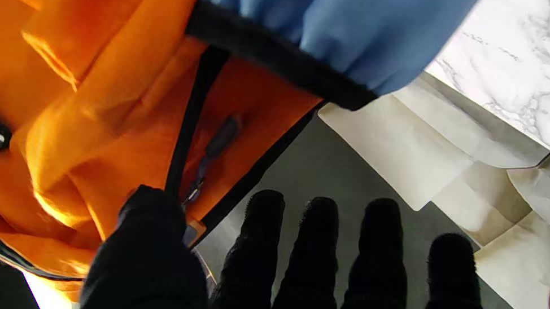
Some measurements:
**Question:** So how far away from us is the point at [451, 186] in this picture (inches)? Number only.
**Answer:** 22.6

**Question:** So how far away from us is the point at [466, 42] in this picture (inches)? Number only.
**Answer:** 11.3

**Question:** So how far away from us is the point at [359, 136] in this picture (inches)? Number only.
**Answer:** 26.4

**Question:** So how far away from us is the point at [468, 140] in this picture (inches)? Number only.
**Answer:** 21.8

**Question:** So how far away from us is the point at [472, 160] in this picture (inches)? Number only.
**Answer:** 22.0

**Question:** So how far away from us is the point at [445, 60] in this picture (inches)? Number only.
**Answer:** 13.8

